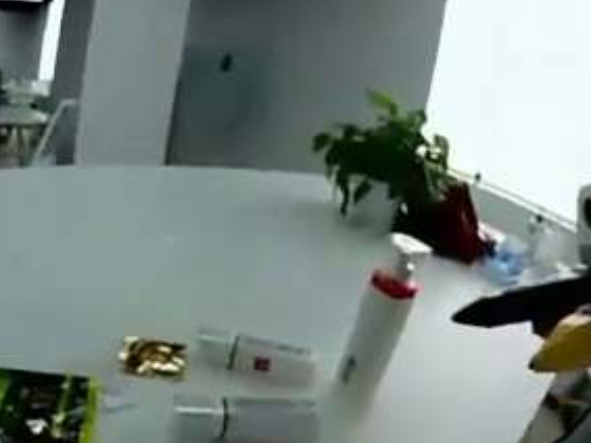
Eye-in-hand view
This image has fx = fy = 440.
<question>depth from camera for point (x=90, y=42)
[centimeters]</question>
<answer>roughly 247.8 centimeters</answer>
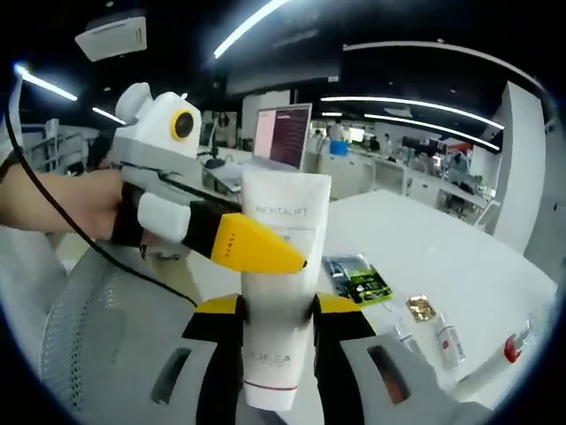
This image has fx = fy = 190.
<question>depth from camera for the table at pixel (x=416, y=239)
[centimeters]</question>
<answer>roughly 51.2 centimeters</answer>
